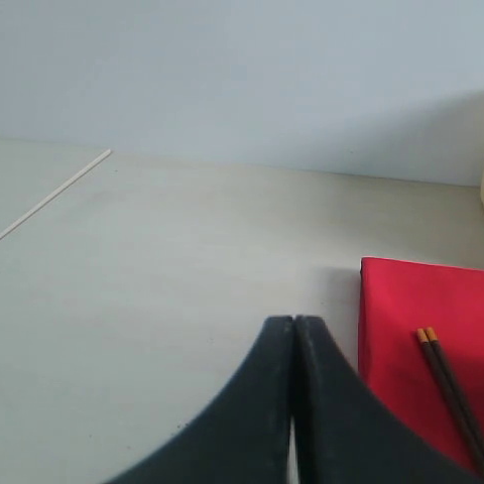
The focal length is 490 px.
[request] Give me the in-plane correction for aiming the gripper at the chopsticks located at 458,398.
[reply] 0.103 m right, 0.147 m down
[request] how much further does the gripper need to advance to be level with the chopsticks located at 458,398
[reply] 0.158 m
